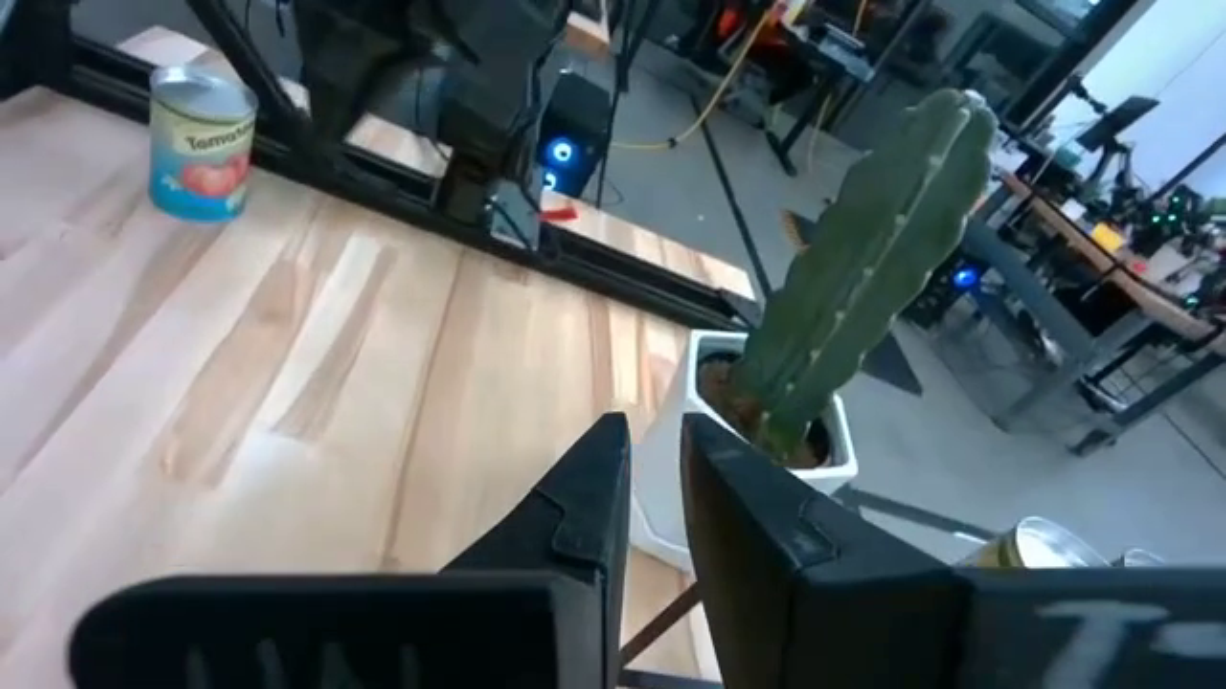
If this photo were printed mirror-reversed across a two-page spread, which page would the black frame rail seen at [52, 58] be on, left or right? Return JSON.
Answer:
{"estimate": "right"}
Tapping the can seen at [202, 106] on its right edge sends it which way, away from the centre or toward the centre of the image? Return JSON.
Answer:
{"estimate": "away from the centre"}
